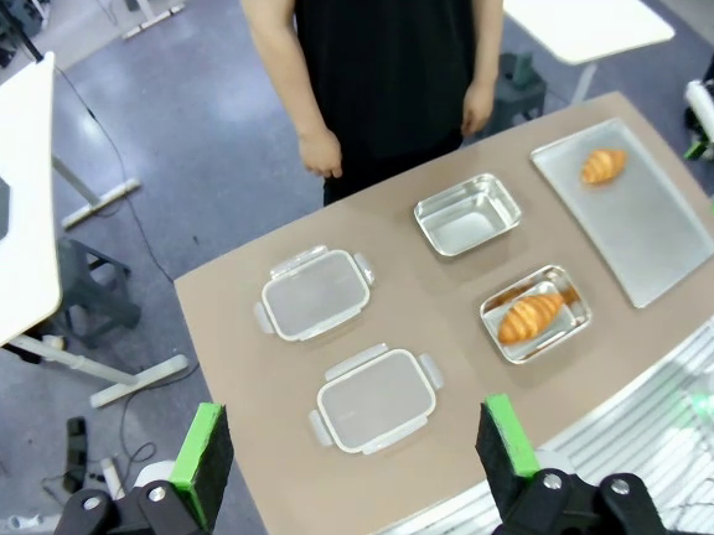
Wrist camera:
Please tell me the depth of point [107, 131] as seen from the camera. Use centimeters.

The depth is 229.5 cm.

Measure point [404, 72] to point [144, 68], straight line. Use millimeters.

Best guess: 2470 mm.

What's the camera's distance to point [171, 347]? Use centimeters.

Close to 176.2 cm.

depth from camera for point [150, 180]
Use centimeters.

Estimated at 211.2 cm.

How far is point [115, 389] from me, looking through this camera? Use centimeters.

164.6 cm.

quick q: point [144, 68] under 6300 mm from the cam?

yes

